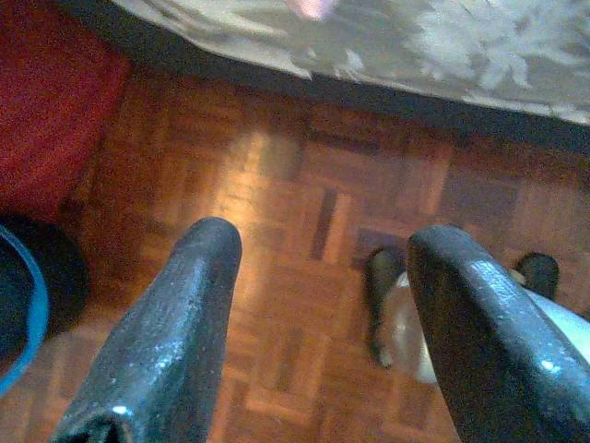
proximity winner the spot at pixel (451,334) vs the spot at pixel (572,281) ... The spot at pixel (451,334).
distance between the spot at pixel (572,281) and the spot at pixel (289,25) ... 24.6 inches.
the spot at pixel (500,88) depth ... 16.2 inches.
Euclidean the spot at pixel (66,336)–the spot at pixel (500,88) ... 33.2 inches.
the spot at pixel (336,187)/the spot at pixel (289,25) farther from lens ... The spot at pixel (336,187).
the spot at pixel (451,334) to the spot at pixel (321,240) straight line ... 23.4 inches.
